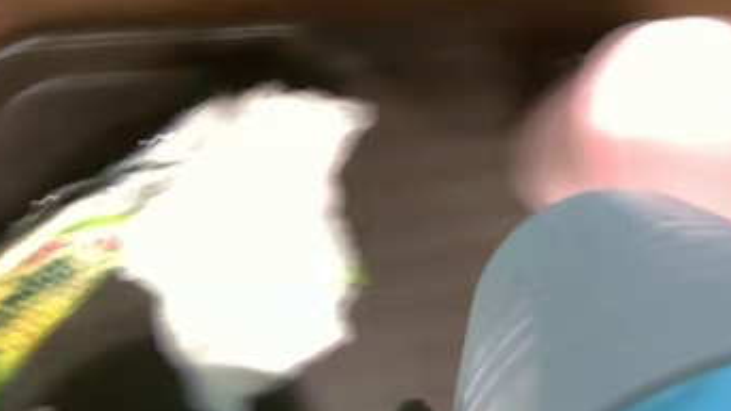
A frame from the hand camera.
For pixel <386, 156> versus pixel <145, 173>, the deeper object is pixel <386, 156>.
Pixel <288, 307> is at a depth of 26 cm.
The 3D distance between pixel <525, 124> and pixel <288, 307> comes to 12 cm.
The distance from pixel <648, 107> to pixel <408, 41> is 10 cm.
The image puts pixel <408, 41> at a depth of 28 cm.
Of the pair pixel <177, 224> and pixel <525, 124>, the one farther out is pixel <525, 124>.
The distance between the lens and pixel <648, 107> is 23 cm.
